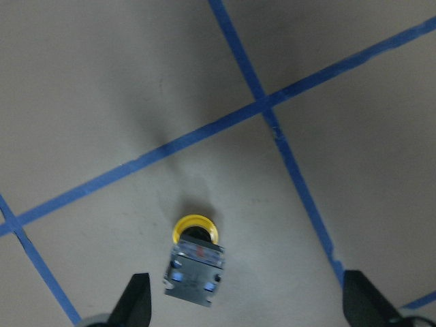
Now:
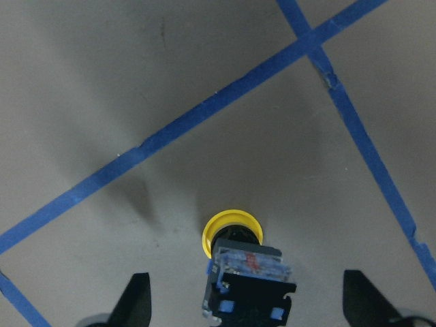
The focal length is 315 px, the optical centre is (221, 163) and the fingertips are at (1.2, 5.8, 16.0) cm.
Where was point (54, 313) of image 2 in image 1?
[62, 272]
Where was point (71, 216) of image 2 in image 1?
[81, 203]
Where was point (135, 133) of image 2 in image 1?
[133, 151]
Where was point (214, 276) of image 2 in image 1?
[173, 257]
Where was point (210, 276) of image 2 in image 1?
[170, 257]
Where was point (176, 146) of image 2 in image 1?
[162, 163]
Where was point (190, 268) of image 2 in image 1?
[164, 254]
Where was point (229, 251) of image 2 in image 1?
[186, 243]
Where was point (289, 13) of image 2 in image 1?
[251, 83]
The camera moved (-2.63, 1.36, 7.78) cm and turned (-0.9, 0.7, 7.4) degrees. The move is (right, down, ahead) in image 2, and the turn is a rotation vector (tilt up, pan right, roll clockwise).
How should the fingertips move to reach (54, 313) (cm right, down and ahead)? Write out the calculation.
Match in image 1: (62, 272)
Lens distortion: small
Corrected for the turn = (62, 272) rotated by (0.9, -0.7, -7.4) degrees = (73, 287)
Shift in y = 287 − 313 = -26 px
Pixels from centre = 287 − 163 = 124 px
Depth = (focal length × move down − pixels from centre × move ahead) / shift = (315 × 1.36 − 124 × 7.78) / (-26) = (428.4 − 964.72) / (-26) = -536.32 / (-26) = 20.6 cm
Right of the camera = (x − centre x) × depth / focal length = (54 − 221) × 20.6 / 315 = -10.9 cm
Down from the camera = (y − centre y) × depth / focal length = (313 − 163) × 20.6 / 315 = 9.8 cm
From the fingertips = (right, down, depth) − fingertips = (-10.9, 9.8, 20.6) − (1.2, 5.8, 16.0) = (-12.1, 4.0, 4.6) cm
Between the fingers? no
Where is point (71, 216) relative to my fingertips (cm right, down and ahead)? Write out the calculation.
Match in image 1: (81, 203)
Lens distortion: small
Corrected for the turn = (81, 203) rotated by (0.9, -0.7, -7.4) degrees = (83, 216)
Shift in x = 83 − 71 = 12 px
Pixels from centre = 83 − 221 = -138 px
Depth = (focal length × move right − pixels from centre × move ahead) / shift = (315 × (-2.63) − (-138) × 7.78) / 12 = (-828.45 − (-1073.64)) / 12 = 245.19 / 12 = 20.4 cm
Right of the camera = (x − centre x) × depth / focal length = (71 − 221) × 20.4 / 315 = -9.7 cm
Down from the camera = (y − centre y) × depth / focal length = (216 − 163) × 20.4 / 315 = 3.4 cm
From the fingertips = (right, down, depth) − fingertips = (-9.7, 3.4, 20.4) − (1.2, 5.8, 16.0) = (-10.9, -2.4, 4.4) cm
Between the fingers? no
